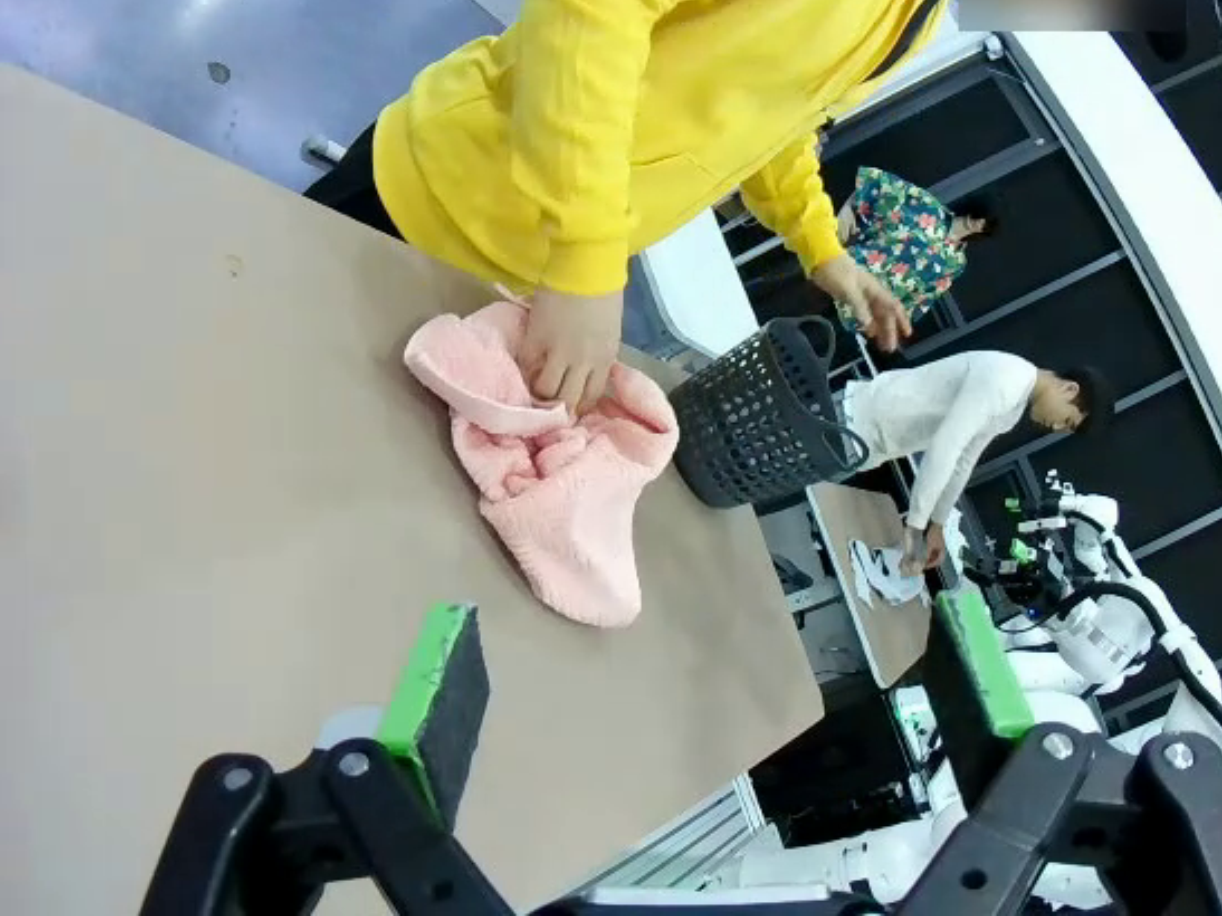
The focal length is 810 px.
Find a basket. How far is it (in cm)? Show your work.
Position in the image: (760, 430)
Edge pixels: (741, 346), (782, 496)
Span in the image = sqrt((782 - 741)^2 + (496 - 346)^2) = 156 px
Real span ≈ 21.7 cm
Depth = focal length * real span / span in the image = 810 * 21.7 / 156 = 112.7 cm
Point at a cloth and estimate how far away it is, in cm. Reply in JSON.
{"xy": [675, 61], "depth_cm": 76.7}
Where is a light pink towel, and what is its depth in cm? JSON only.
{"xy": [561, 481], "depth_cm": 71.1}
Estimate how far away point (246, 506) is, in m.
0.45
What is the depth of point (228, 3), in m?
1.85
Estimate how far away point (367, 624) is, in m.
0.51
